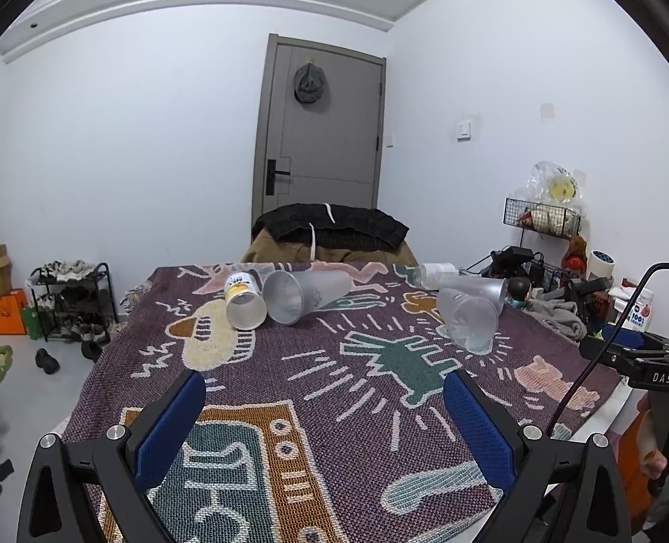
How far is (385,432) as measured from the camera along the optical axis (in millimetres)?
245

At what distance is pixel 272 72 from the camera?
1517 millimetres

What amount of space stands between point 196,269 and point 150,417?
568 millimetres

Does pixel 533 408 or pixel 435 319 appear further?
pixel 435 319

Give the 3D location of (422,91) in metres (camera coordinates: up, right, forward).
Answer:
(1.101, 0.545, 1.433)

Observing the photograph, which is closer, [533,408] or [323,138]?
[533,408]

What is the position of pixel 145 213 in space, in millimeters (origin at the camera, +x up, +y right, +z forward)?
(390, -1203, 1511)

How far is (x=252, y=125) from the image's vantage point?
1606 millimetres

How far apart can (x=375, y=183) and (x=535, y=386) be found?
1.889 metres

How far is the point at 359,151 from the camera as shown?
1.905 m

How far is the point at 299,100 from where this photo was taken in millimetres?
1630

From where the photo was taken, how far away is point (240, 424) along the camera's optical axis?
0.233m

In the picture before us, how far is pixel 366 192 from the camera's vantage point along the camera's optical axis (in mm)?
2013

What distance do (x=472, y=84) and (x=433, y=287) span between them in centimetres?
113.7

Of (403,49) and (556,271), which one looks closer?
(556,271)

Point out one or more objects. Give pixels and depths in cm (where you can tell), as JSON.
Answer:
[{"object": "shoe rack", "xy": [72, 299]}, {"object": "white printed cup", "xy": [244, 302], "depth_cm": 40.6}, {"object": "small clear bottle", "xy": [434, 274]}, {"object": "clear cup", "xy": [469, 320]}, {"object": "frosted cup", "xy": [306, 296], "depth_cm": 43.8}, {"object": "patterned cloth", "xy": [320, 383], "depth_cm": 31.6}]

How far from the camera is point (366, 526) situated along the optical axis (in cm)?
14.5

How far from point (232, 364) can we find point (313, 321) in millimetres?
174
